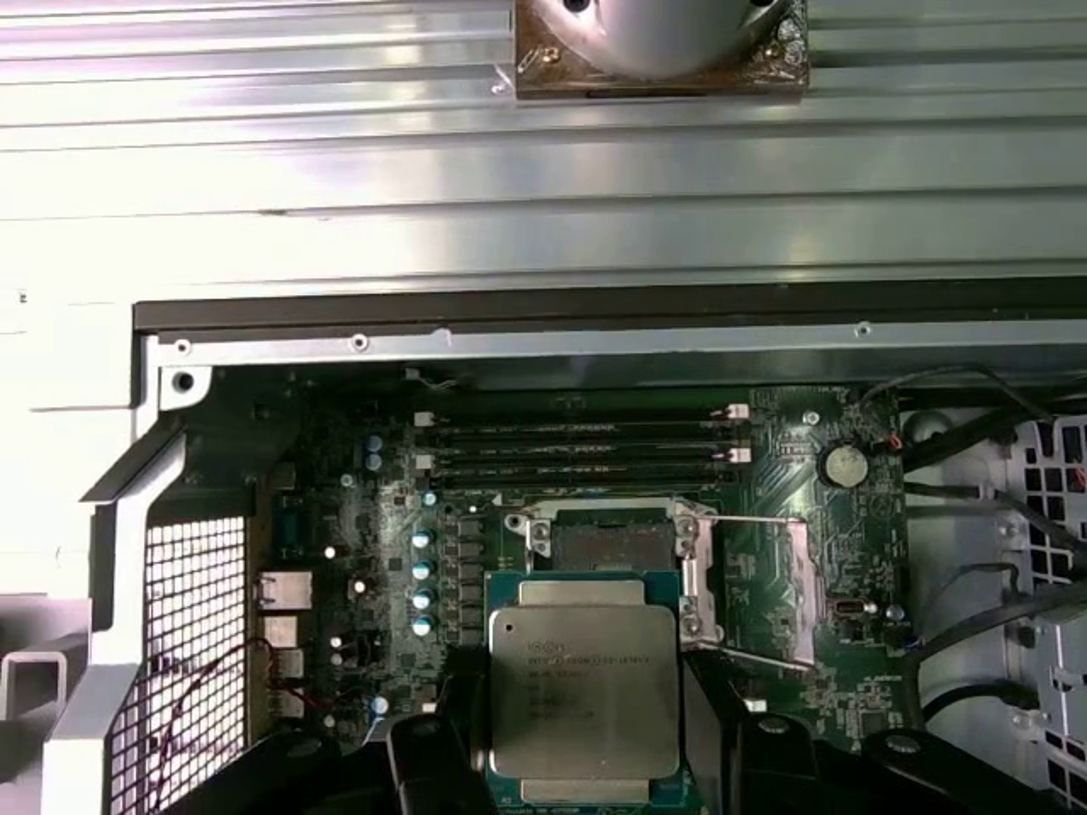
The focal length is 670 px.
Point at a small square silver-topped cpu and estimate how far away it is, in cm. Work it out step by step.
Location: (583, 674)
Edges: (584, 605), (584, 778)
Size in pixels = 778 - 605 = 173 px
Real size: about 3.8 cm
Distance = focal length * real size / size in pixels = 670 * 3.8 / 173 = 14.7 cm
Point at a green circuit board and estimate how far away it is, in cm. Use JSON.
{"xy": [444, 466], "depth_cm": 32.6}
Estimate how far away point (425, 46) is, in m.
0.363
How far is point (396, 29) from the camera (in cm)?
36.4
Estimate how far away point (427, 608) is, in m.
0.325
